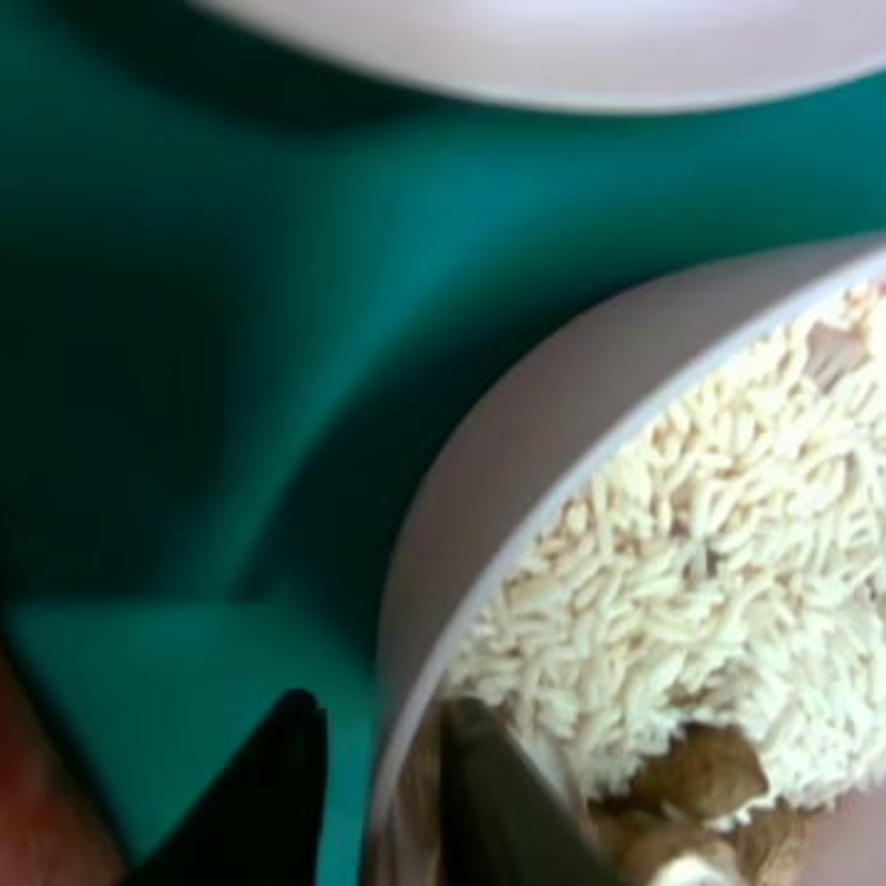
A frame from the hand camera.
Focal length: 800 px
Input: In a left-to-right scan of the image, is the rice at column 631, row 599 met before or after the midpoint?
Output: after
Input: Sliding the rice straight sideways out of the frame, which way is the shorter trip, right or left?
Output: right
